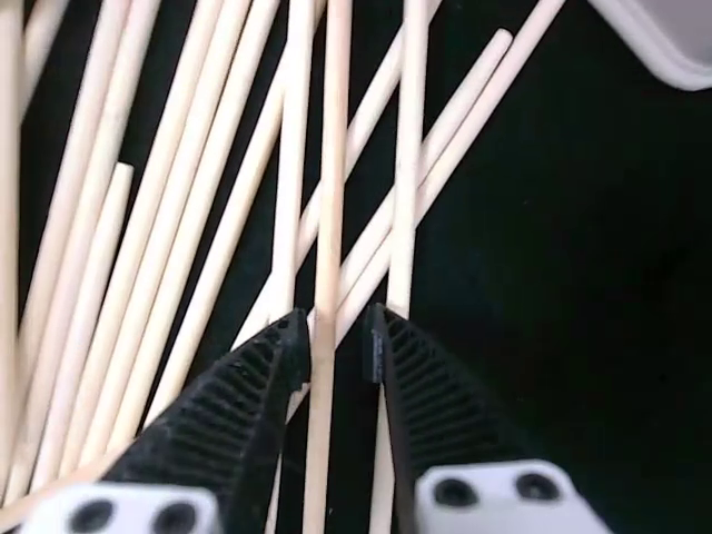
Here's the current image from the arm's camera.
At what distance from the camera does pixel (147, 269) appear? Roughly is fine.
Approximately 13cm
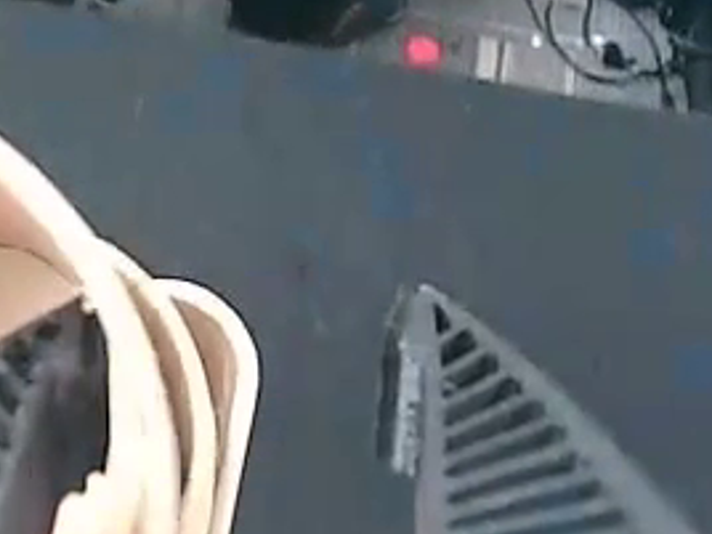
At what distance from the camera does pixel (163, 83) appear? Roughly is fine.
Approximately 39cm
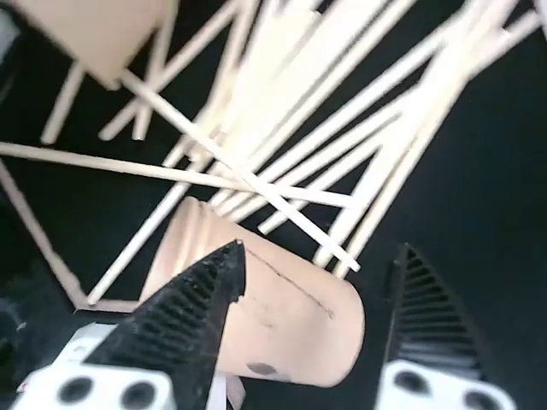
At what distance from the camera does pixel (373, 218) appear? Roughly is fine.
Approximately 22cm
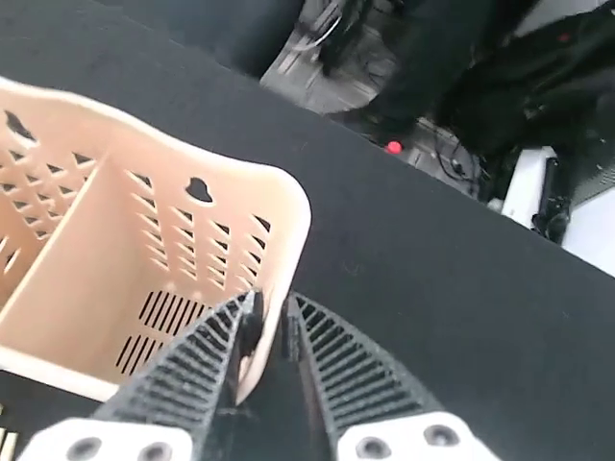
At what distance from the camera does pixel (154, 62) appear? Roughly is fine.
Approximately 33cm
